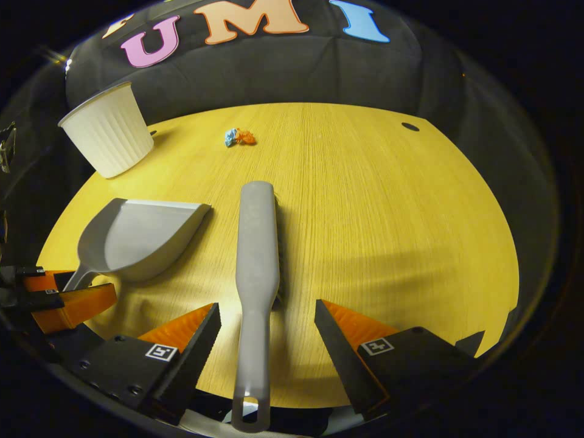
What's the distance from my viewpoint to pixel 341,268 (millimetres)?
About 203 mm
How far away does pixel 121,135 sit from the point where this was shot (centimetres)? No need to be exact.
About 30 cm
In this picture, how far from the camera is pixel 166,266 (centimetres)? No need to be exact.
About 20 cm
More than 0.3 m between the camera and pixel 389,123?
Yes
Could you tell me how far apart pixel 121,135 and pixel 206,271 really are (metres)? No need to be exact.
About 0.46 m
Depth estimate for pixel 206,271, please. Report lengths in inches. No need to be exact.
About 8 in
